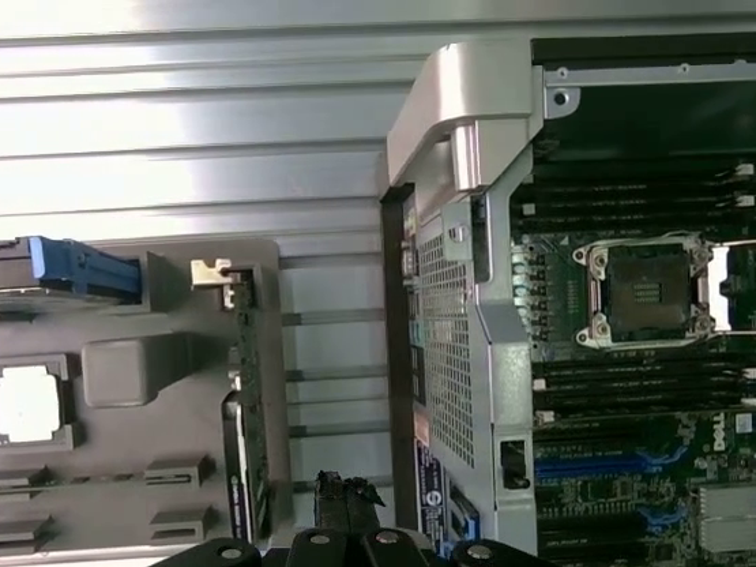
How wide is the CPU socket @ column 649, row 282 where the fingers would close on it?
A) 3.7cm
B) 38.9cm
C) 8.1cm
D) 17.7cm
C
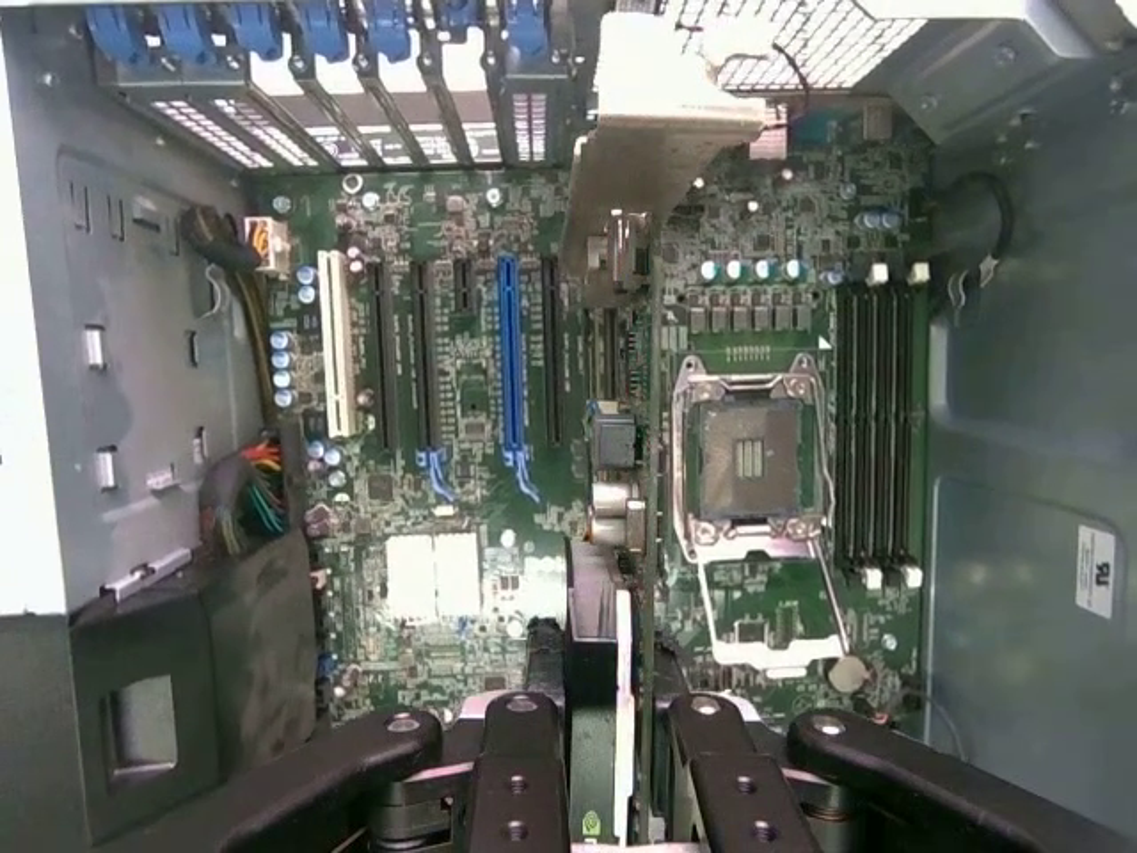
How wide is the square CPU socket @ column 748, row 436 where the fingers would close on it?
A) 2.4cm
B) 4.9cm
B
